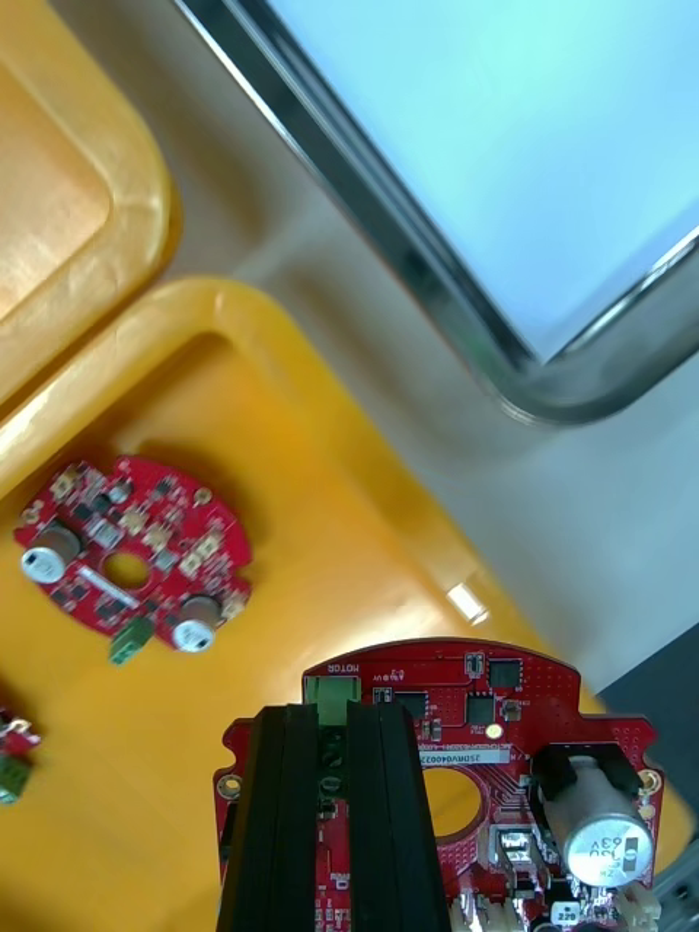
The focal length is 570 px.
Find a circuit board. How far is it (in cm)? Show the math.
Pixel: (182, 539)
Edge pixels: (52, 476), (219, 624)
Apparent size = √((219 − 52)² + (624 − 476)²) = 223 px
Real size ≈ 8.6 cm
Distance = focal length × real size / apparent size = 570 × 8.6 / 223 = 22.0 cm
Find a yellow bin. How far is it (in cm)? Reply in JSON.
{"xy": [120, 804], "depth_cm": 28.4}
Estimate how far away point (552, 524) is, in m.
0.256
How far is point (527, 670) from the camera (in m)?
0.125
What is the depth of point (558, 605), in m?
0.271
